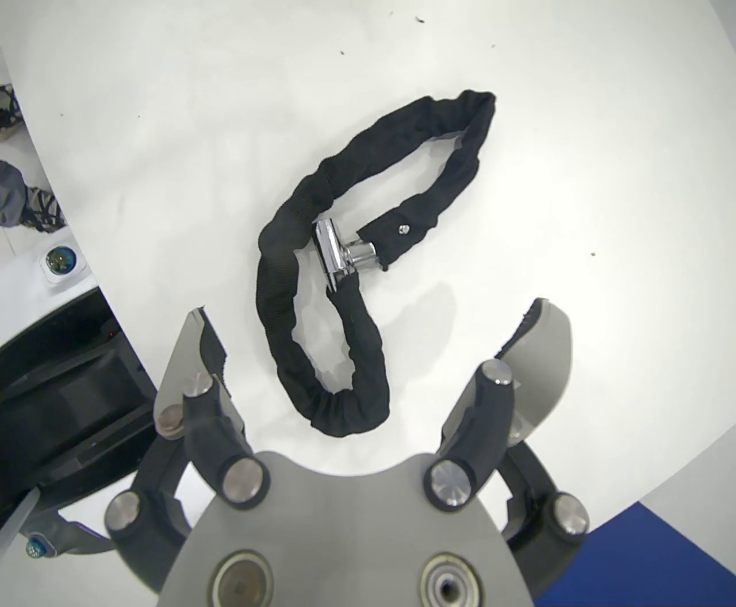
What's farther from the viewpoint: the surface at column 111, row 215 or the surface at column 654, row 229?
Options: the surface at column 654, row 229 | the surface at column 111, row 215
the surface at column 654, row 229

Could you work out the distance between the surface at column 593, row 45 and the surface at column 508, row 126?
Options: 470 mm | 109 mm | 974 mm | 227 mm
109 mm

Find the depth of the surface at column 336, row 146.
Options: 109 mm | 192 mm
192 mm

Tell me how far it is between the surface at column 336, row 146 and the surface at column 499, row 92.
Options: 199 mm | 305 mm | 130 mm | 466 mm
130 mm

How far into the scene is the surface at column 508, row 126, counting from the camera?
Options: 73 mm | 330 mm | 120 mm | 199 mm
199 mm

